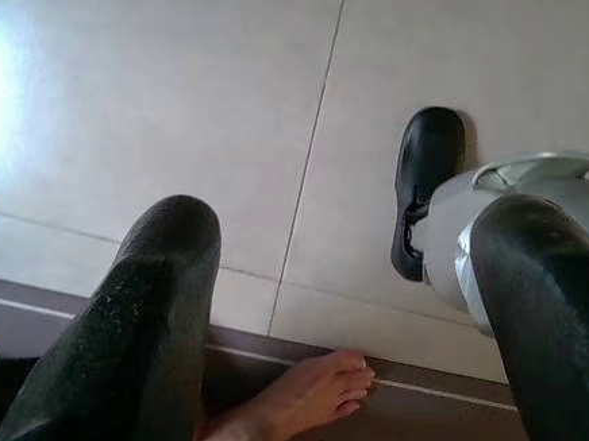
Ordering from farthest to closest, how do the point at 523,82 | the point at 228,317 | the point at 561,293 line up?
the point at 228,317 > the point at 523,82 > the point at 561,293

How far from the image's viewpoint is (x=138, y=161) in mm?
689

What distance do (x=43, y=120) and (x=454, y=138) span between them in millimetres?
502

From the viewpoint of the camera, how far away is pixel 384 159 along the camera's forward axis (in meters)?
0.649

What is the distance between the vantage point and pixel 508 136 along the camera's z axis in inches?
24.44

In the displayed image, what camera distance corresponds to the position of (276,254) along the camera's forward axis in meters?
0.696

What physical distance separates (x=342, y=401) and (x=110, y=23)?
20.99 inches

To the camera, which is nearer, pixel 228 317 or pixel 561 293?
pixel 561 293

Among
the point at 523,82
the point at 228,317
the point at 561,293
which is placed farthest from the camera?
the point at 228,317

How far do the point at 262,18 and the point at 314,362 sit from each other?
0.414 metres

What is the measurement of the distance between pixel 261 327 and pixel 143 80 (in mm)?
341

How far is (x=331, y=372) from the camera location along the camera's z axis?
666 millimetres

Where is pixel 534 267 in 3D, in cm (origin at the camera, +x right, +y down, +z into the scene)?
(3.5, 0.7, 7.9)

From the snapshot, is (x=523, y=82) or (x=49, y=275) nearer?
(x=523, y=82)

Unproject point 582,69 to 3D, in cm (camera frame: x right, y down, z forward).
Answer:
(31.9, -16.7, 59.3)

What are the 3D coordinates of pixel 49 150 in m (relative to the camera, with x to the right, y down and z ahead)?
(-0.310, -0.089, 0.703)

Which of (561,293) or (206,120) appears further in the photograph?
(206,120)

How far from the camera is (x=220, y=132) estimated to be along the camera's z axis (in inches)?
26.21

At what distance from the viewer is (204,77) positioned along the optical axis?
2.143 feet

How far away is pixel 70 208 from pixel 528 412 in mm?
716

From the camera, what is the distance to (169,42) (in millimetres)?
650

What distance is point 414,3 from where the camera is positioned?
60.0 centimetres

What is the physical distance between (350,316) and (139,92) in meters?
0.381
